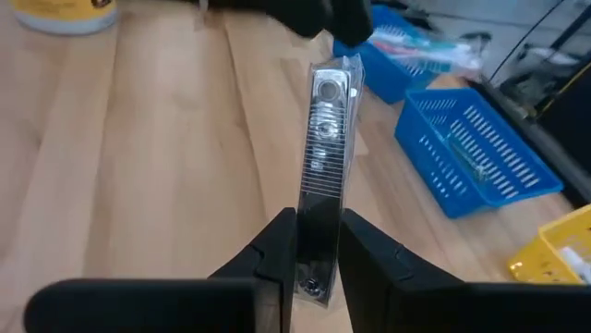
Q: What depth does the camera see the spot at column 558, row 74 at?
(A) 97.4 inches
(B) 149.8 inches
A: (A) 97.4 inches
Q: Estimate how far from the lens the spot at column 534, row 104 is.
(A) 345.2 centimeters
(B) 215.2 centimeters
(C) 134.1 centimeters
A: (B) 215.2 centimeters
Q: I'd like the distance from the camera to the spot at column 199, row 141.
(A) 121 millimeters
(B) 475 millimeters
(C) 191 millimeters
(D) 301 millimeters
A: (D) 301 millimeters
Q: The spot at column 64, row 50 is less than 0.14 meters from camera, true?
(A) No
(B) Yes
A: (A) No
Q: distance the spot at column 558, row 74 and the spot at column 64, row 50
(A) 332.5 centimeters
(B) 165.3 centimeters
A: (A) 332.5 centimeters
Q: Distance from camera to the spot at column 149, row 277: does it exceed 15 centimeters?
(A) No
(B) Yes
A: (B) Yes
